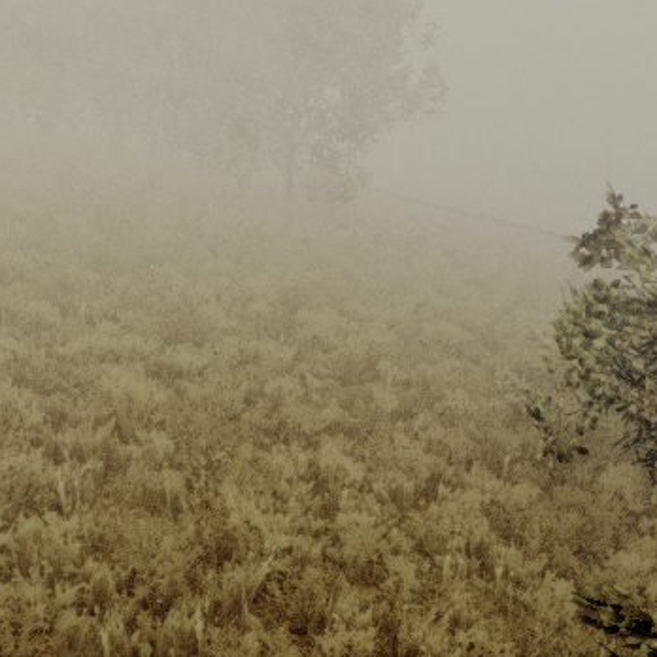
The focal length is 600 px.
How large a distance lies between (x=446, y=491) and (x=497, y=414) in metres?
2.69

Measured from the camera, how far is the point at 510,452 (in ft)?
23.6

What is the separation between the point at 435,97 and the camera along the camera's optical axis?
82.3ft

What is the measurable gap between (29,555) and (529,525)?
14.5 ft

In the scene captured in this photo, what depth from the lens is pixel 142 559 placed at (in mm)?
4524

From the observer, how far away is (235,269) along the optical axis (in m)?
13.0

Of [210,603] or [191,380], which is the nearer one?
[210,603]

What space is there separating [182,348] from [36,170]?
13.6 metres

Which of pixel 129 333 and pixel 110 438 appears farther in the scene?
pixel 129 333

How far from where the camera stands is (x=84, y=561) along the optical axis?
464cm

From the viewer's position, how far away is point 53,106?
80.7 feet

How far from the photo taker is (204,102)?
2480 centimetres

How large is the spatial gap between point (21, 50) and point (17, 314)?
1818 centimetres

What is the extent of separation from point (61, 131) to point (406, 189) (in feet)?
94.0

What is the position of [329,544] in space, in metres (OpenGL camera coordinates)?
(0.01, -1.86, -5.15)

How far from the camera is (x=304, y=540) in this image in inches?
195

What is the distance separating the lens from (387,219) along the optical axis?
2688cm

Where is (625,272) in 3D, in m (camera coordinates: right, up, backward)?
(13.08, 2.43, -26.25)

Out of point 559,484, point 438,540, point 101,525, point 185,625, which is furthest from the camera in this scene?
point 559,484

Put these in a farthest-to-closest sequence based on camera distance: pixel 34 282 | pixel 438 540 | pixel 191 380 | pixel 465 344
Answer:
1. pixel 465 344
2. pixel 34 282
3. pixel 191 380
4. pixel 438 540

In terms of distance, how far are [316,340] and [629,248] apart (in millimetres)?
4594

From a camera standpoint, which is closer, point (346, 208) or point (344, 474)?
point (344, 474)

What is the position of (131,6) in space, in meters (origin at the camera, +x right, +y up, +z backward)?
(-7.47, 12.21, -23.40)
